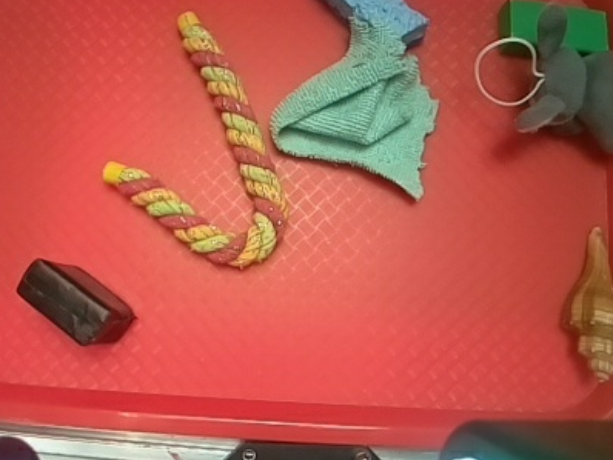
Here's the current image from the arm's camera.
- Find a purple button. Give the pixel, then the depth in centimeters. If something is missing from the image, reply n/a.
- n/a
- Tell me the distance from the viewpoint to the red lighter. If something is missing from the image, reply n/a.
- n/a
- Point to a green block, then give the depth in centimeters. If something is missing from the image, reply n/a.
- x=587, y=31, 34.9 centimeters
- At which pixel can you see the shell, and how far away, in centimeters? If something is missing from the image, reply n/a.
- x=599, y=316, 30.5 centimeters
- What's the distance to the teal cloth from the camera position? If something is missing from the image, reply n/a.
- Roughly 32.7 centimeters.
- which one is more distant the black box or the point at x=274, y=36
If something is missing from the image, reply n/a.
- The point at x=274, y=36, it's more distant.
